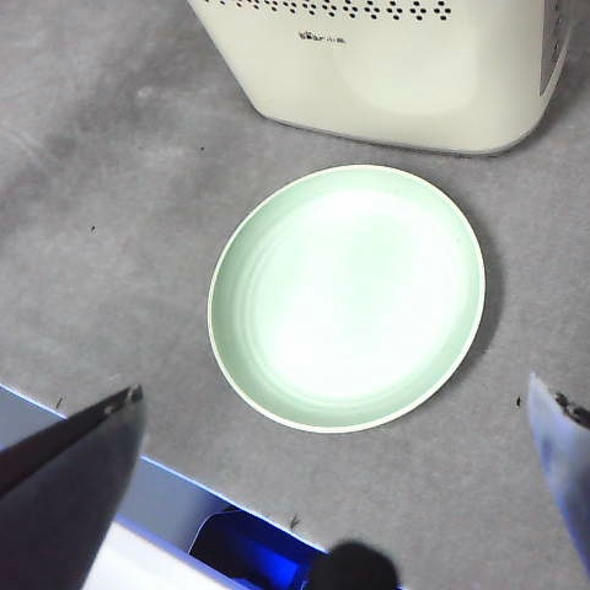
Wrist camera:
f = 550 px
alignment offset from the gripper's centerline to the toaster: 4.9 cm to the right, 7.4 cm up
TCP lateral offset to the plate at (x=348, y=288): 0.5 cm to the right
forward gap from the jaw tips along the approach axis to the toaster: 25.1 cm
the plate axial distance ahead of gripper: 26.5 cm
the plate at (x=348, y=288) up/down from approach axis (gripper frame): 7.1 cm down
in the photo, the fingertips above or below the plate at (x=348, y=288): below
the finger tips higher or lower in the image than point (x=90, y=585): higher
